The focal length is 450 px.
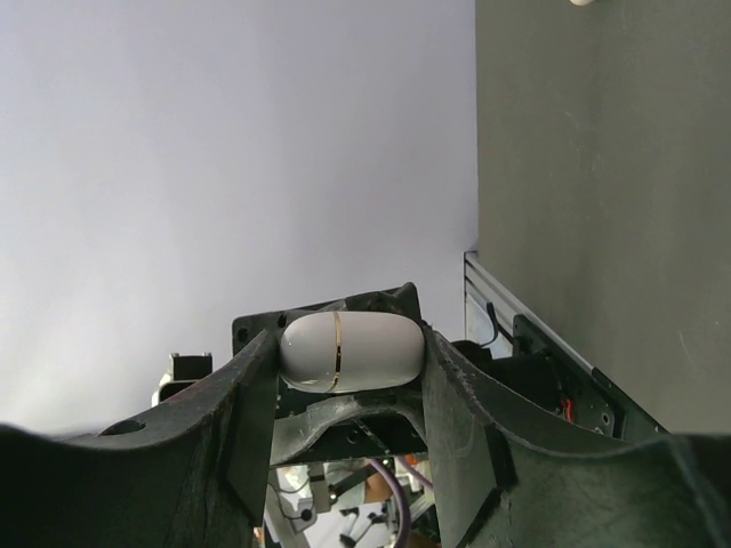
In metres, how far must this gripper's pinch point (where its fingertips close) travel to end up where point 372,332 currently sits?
0.02

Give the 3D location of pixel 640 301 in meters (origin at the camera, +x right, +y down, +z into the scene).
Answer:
(0.208, 0.018, 0.335)

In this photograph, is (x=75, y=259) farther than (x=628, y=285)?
Yes

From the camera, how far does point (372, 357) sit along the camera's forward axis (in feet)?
0.41

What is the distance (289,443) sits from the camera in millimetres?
194

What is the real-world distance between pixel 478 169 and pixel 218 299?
447 mm

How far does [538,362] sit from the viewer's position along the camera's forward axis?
17.87 inches

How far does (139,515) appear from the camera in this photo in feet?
0.18

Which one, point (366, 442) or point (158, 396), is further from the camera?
point (158, 396)

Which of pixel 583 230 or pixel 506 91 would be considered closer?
pixel 583 230

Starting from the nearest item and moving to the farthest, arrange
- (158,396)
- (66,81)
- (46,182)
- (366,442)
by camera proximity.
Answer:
(366,442) < (158,396) < (66,81) < (46,182)

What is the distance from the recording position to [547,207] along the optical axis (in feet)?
1.50

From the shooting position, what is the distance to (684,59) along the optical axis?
0.875ft

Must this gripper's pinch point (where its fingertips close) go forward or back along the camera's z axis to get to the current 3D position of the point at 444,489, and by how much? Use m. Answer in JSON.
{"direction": "back", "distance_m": 0.046}

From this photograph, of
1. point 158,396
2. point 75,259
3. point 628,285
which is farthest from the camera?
point 75,259

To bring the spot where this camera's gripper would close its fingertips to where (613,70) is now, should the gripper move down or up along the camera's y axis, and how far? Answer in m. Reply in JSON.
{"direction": "up", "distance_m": 0.174}

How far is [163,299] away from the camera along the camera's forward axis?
0.71 meters

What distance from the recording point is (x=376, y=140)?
658mm

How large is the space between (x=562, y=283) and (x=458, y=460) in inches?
15.88

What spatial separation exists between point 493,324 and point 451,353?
1.685 feet

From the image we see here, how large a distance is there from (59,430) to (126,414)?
0.385 ft

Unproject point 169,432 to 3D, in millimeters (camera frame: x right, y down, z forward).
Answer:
(-30, 24, 68)

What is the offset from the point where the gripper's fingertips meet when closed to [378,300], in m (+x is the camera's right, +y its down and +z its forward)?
(0.008, -0.012, 0.012)

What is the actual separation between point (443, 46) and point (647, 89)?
0.39 meters

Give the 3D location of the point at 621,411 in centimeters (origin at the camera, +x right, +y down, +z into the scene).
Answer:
(21.5, 11.2, 37.1)

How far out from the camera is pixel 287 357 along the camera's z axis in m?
0.13

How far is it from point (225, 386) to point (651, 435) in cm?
36.4
